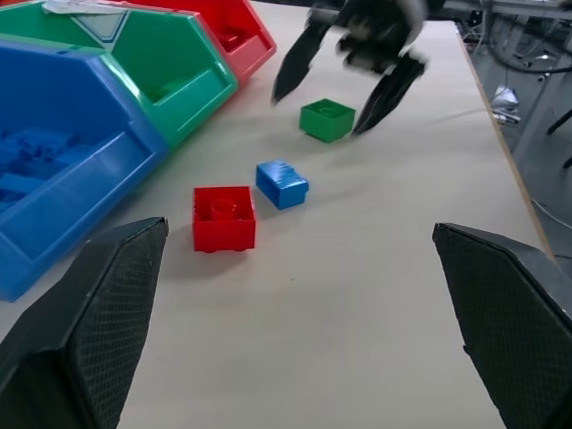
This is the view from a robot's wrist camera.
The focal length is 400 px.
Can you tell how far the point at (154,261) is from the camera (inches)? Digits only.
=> 3.6
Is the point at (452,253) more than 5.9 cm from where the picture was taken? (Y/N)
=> Y
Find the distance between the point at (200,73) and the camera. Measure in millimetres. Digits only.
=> 286
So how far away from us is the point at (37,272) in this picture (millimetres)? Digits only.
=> 148
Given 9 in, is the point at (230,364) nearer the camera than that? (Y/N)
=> Y
